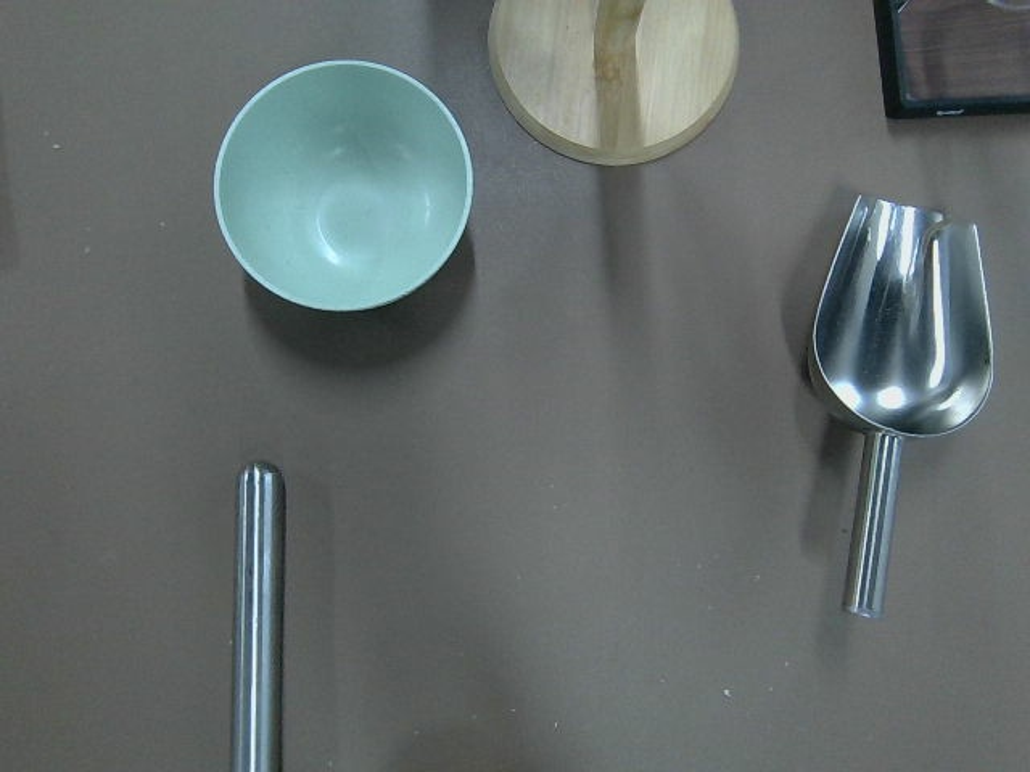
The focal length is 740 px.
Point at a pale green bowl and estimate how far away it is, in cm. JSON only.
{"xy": [345, 164], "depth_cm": 43.6}
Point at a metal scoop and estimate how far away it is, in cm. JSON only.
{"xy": [898, 353], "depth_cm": 41.2}
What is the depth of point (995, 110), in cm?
44.5
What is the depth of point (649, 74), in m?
0.441
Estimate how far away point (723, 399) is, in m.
0.433
